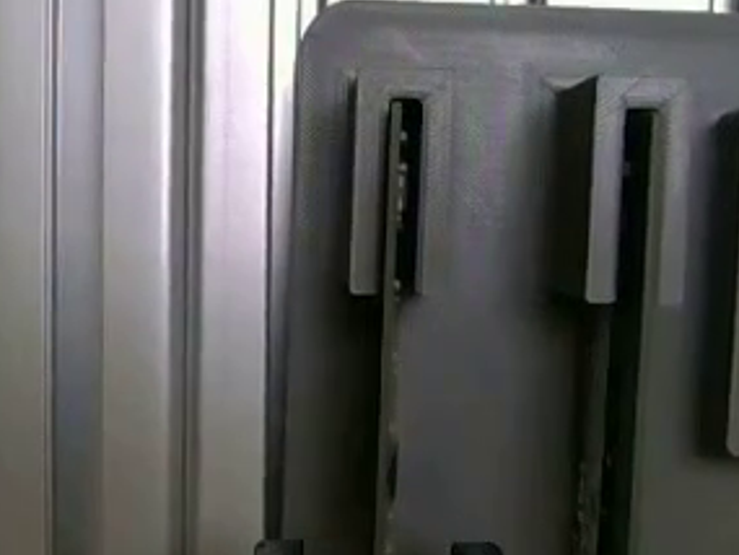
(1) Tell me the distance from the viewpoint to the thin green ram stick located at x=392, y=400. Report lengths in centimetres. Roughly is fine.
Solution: 17 cm
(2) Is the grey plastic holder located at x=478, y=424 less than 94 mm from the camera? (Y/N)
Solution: N
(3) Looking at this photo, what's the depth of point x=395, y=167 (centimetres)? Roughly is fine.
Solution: 15 cm
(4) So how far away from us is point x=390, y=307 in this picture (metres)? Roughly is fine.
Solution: 0.16 m
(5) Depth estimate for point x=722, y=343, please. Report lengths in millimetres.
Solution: 178 mm
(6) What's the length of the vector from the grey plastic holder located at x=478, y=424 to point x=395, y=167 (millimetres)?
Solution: 53 mm
